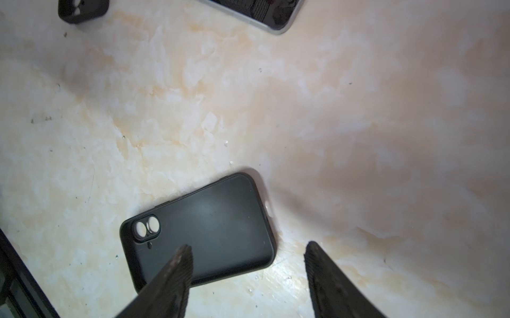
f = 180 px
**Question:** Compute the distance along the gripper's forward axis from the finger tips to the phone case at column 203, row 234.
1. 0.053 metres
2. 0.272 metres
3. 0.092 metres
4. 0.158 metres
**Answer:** 1

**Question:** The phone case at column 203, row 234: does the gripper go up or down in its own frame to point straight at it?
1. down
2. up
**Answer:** 1

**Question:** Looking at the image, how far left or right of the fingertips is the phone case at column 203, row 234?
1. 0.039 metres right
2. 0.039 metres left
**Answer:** 2

